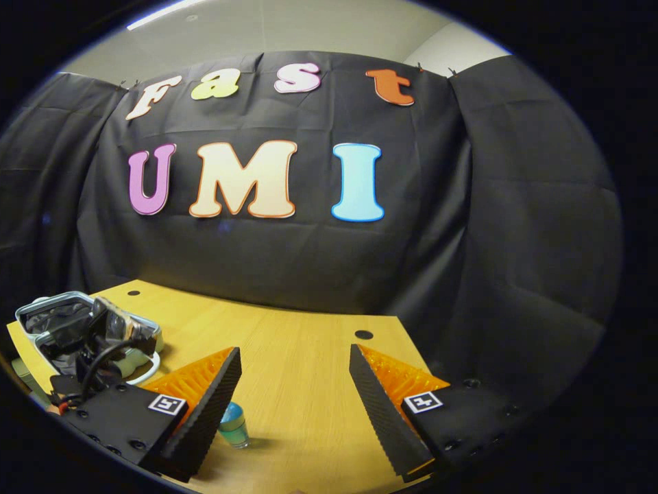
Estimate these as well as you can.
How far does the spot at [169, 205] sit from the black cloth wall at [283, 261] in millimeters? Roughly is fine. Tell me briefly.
Best guess: 498 mm.
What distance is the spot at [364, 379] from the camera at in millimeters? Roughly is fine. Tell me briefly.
Maybe 115 mm.
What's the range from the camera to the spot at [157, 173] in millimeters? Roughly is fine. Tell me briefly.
Around 607 mm.
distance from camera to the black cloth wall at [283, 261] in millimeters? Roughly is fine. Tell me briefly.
It's 729 mm away.
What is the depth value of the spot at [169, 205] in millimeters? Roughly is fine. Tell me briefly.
Somewhere near 643 mm.
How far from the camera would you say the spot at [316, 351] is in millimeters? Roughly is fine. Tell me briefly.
Approximately 493 mm.
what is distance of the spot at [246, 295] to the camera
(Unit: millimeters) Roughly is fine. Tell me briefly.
Close to 734 mm.
